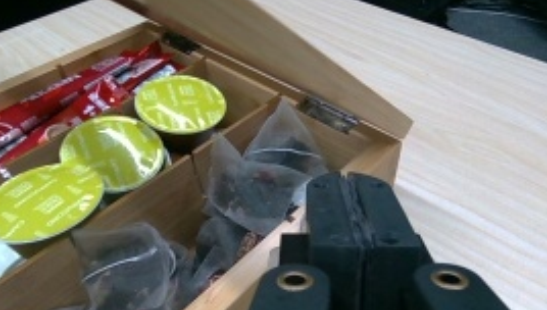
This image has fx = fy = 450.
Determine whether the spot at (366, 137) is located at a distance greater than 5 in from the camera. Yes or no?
Yes.
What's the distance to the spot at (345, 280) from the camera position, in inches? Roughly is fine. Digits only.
3
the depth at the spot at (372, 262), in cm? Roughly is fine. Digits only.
8
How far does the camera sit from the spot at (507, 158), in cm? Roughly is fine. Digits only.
33
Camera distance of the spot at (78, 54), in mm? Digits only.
322
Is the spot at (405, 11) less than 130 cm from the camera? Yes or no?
No.
